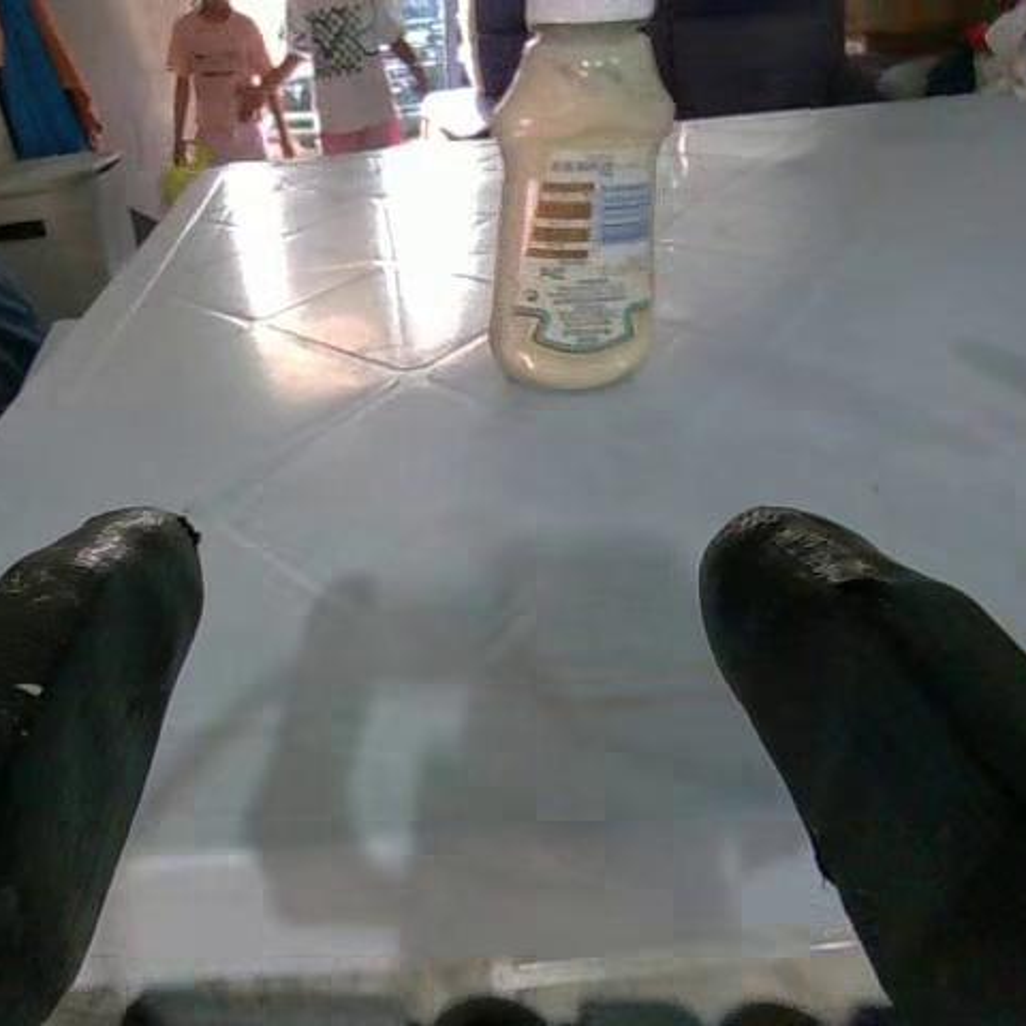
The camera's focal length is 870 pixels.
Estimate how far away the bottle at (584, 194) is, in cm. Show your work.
Actual size ≈ 5.2 cm
Edge pixels: (501, 193), (657, 196)
Size in the image = sqrt((657 - 501)^2 + (196 - 193)^2) = 156 px
Depth = focal length * actual size / size in the image = 870 * 5.2 / 156 = 29.0 cm
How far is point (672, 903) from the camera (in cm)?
16.3
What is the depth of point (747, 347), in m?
0.36
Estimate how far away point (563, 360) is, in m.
0.32
